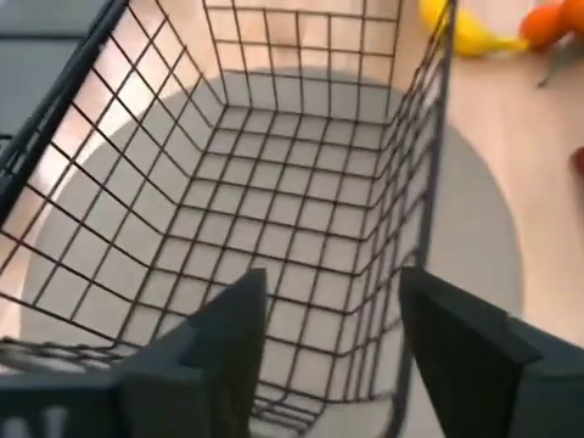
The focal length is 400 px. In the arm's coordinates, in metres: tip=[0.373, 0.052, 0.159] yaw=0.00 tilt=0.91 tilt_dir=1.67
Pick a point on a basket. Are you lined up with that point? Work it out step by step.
Basket: at (281, 183)
Going straight down, the gripper lands at: (353, 380)
Offset right in the picture: about -0.051 m
Offset up in the picture: about 0.155 m
Picture right, in the arm's axes = (cos(yaw), sin(yaw)) = (cos(0.00), sin(0.00)) = (1.000, 0.000)
Picture up, in the arm's axes = (-sin(yaw), cos(yaw)) = (0.000, 1.000)
Move = offset right * picture right + offset up * picture up = -0.051 * (1.000, 0.000) + 0.155 * (0.000, 1.000) = (-0.051, 0.155) m
Target = tip + move = (0.373, 0.052) + (-0.051, 0.155) = (0.322, 0.207) m
Distance to move = sqrt((-0.051)^2 + 0.155^2) = 0.163 m
Lined up (within 0.02 m)? 0.163 >= 0.02, so no
